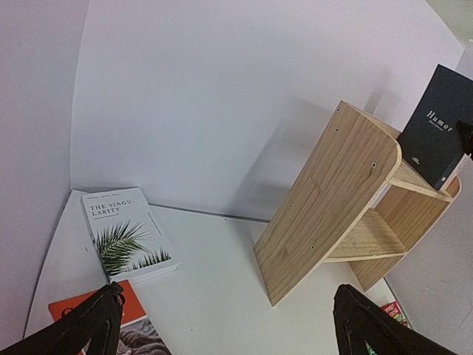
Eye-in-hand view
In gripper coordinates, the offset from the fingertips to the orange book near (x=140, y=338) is 0.16 m to the left, 0.34 m down and 0.14 m forward.
